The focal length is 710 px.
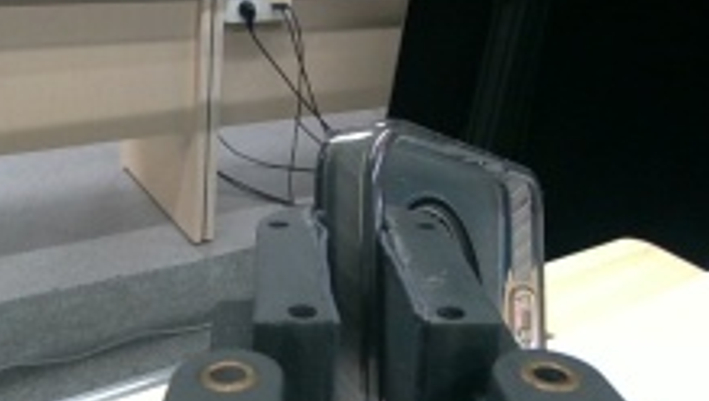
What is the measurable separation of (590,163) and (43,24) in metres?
1.131

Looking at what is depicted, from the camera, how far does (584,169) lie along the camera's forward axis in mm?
1448

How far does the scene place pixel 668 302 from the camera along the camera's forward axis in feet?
1.948

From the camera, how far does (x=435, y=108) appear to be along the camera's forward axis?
1.575 m

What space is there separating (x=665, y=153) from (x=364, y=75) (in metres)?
0.802

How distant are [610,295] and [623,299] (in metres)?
0.011

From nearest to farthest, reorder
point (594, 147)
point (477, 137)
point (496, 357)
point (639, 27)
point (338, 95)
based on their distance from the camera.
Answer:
point (496, 357)
point (639, 27)
point (594, 147)
point (477, 137)
point (338, 95)

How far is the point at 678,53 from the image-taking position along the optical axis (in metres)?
1.267

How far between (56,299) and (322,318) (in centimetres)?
164.7

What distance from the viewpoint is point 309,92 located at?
176.2cm

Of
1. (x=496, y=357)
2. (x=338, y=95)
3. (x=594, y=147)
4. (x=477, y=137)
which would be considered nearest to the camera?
(x=496, y=357)

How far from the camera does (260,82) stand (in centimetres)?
171.5

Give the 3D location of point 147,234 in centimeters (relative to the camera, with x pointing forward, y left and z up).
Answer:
(186.4, 56.4, -9.2)

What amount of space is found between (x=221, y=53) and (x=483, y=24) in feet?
1.941

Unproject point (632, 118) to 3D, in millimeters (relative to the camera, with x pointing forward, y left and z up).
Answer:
(1349, -508, 151)

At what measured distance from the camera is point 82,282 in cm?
162.7

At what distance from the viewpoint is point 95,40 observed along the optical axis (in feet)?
4.778

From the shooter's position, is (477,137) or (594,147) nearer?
(594,147)

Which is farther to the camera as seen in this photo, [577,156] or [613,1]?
[577,156]

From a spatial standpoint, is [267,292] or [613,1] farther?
[613,1]

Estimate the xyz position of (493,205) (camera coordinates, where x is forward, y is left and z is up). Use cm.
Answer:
(14.3, -2.7, -0.1)

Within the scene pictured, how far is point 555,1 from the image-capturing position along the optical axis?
143.0cm

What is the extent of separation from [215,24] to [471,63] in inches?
22.48
